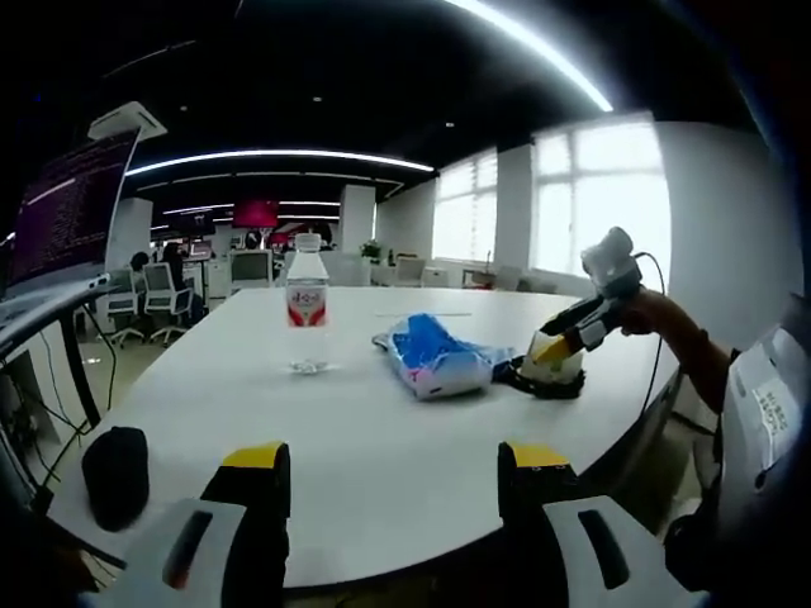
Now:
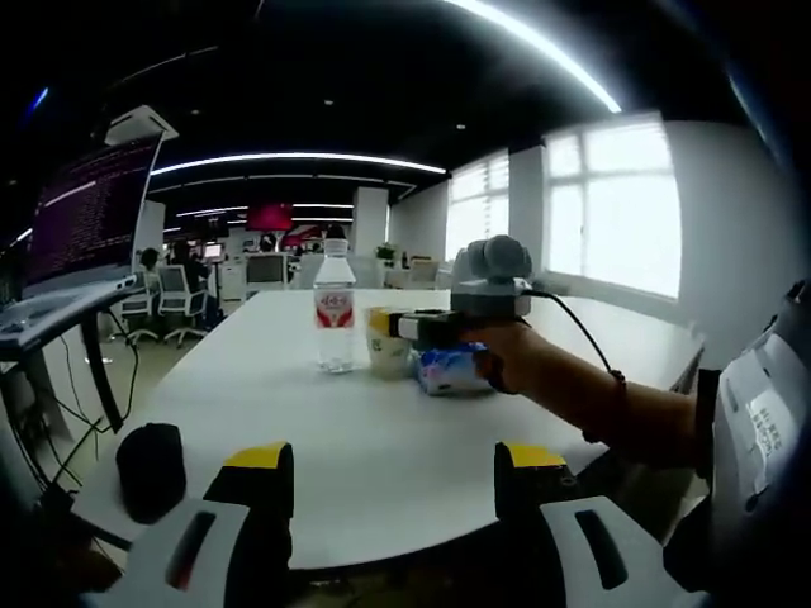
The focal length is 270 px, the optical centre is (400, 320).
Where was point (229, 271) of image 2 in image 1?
[216, 269]
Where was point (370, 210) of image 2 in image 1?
[357, 208]
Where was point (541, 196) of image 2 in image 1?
[530, 195]
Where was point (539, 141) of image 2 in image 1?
[528, 139]
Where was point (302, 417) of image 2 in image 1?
[276, 422]
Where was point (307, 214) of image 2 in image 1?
[293, 212]
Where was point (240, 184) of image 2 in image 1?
[227, 181]
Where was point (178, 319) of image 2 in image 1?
[164, 318]
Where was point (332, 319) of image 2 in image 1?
[304, 317]
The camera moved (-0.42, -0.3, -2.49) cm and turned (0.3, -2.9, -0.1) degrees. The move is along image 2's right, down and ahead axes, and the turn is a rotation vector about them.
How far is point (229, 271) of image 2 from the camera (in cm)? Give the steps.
In image 1: (216, 269)
Lens distortion: too large to triangulate
Estimated depth ≈ 430.5 cm
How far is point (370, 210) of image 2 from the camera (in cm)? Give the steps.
In image 1: (357, 208)
Lens distortion: too large to triangulate
Estimated depth ≈ 599.5 cm
